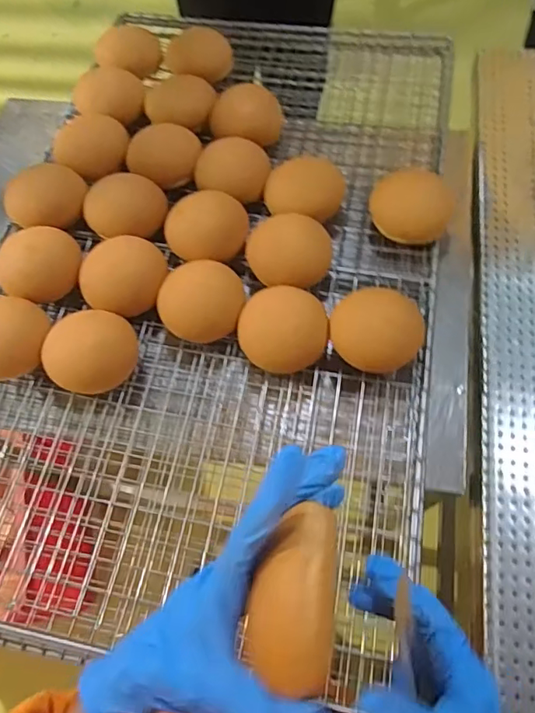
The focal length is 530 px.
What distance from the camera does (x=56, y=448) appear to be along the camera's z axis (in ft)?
1.842

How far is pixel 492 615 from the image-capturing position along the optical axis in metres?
0.493

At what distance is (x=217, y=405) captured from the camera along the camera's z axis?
0.576 m

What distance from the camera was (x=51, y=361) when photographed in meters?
0.557

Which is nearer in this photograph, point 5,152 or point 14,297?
point 14,297

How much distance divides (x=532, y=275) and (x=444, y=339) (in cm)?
13.9

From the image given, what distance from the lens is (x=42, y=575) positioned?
49.8 cm

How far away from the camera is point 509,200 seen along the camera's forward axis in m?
0.690

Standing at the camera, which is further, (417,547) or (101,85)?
(101,85)

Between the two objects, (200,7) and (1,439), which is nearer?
(1,439)

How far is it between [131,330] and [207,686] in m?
0.391

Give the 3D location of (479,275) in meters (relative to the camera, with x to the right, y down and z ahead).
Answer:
(0.259, -0.099, 0.645)

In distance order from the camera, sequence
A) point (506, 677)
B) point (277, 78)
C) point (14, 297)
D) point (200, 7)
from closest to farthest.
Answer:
1. point (506, 677)
2. point (14, 297)
3. point (277, 78)
4. point (200, 7)

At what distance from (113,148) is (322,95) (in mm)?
320

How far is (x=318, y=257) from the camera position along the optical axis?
602 millimetres

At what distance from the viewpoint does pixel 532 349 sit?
1.976 feet

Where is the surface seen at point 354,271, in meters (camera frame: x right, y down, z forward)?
(0.108, -0.105, 0.648)

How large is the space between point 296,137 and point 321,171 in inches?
5.90

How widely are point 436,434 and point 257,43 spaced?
65.1cm

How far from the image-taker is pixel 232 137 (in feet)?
2.256

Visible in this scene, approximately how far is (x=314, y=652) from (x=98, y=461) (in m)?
0.358

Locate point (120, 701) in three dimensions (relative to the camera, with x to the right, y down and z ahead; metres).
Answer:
(-0.079, 0.186, 0.284)

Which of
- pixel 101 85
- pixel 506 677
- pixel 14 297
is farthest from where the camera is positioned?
pixel 101 85
